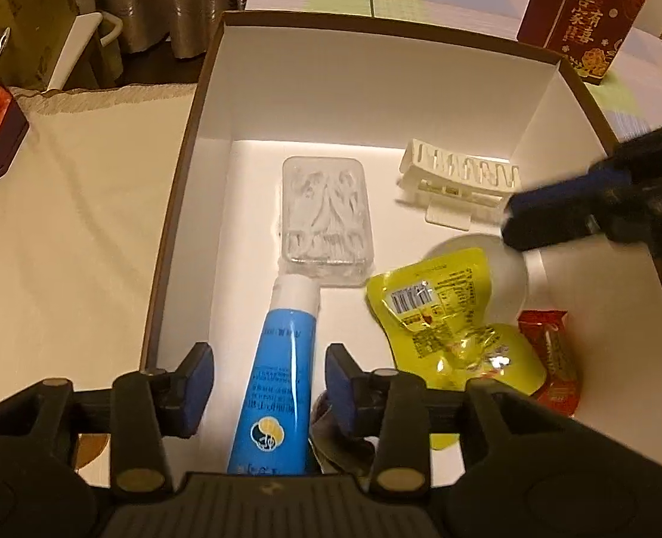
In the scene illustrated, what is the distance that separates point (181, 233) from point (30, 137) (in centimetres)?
73.2

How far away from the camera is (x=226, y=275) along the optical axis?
11.00 inches

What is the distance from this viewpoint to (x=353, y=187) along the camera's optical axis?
29.9cm

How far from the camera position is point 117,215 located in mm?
614

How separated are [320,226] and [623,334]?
0.203m

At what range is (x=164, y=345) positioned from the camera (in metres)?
0.156

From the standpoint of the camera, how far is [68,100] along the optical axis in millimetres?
717

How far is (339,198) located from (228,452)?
174 millimetres

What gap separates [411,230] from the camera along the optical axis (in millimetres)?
315

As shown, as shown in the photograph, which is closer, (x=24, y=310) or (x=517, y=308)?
(x=517, y=308)

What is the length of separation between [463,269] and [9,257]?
2.104ft

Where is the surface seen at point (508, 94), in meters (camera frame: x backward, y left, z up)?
(-0.293, -0.135, 0.126)

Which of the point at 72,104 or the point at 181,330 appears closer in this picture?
the point at 181,330

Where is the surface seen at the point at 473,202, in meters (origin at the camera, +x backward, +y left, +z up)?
(-0.308, -0.104, 0.047)

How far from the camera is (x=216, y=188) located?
0.265 meters

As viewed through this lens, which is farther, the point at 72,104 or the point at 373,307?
the point at 72,104

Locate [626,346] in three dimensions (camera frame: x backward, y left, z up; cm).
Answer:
(-21.4, -17.4, -4.7)

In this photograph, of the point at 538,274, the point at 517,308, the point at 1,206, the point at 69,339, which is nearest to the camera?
the point at 517,308

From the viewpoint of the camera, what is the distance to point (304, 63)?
27.2cm

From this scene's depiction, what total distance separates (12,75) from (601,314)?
106.3 cm

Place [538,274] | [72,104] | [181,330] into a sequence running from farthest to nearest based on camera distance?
[72,104] > [538,274] > [181,330]

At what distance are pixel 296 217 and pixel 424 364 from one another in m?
0.120

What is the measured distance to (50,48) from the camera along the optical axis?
0.802 meters
